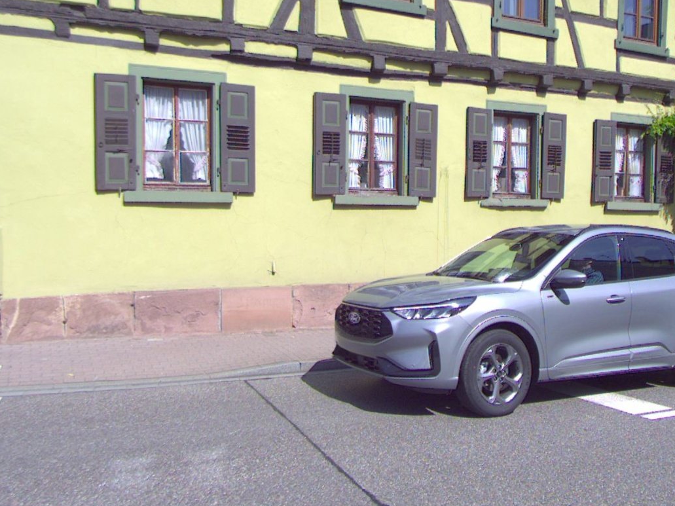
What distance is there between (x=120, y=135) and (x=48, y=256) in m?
1.66

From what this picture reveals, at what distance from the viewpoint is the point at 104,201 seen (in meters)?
8.10

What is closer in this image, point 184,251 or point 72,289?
point 72,289

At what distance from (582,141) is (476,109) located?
233 centimetres

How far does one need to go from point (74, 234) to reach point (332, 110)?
12.5 ft

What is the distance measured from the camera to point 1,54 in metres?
7.54

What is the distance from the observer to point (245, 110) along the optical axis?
28.6ft

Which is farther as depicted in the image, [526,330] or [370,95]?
[370,95]

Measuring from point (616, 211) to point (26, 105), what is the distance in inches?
380

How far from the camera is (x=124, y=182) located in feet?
26.7

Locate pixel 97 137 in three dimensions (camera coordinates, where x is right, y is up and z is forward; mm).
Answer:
(-2927, 1357, 7953)

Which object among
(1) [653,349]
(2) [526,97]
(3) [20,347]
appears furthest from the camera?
(2) [526,97]

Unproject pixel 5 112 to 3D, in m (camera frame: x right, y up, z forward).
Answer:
(-3.83, 1.56, 7.56)

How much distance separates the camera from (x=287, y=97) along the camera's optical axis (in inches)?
354

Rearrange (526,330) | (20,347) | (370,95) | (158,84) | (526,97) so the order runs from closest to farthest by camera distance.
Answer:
(526,330) → (20,347) → (158,84) → (370,95) → (526,97)

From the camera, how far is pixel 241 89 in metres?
8.71

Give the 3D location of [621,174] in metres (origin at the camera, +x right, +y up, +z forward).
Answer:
(5.29, 1.40, 11.77)

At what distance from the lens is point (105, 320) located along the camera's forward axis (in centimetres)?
815

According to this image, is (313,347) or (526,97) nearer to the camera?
(313,347)

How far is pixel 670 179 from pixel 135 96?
9690 millimetres

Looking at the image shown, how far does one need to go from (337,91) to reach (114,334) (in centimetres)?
434

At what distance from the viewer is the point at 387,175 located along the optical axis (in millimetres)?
9931

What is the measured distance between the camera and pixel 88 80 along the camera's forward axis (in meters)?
7.88
